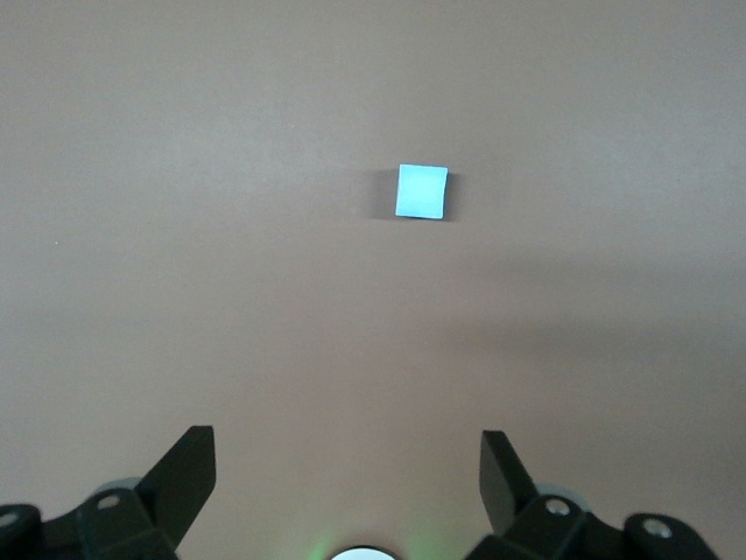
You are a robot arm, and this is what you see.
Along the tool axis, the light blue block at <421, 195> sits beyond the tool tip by 39.8 centimeters.
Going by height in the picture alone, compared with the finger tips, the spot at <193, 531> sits lower.
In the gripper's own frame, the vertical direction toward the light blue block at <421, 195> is up.
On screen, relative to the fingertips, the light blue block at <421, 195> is higher.
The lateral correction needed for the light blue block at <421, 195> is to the right.
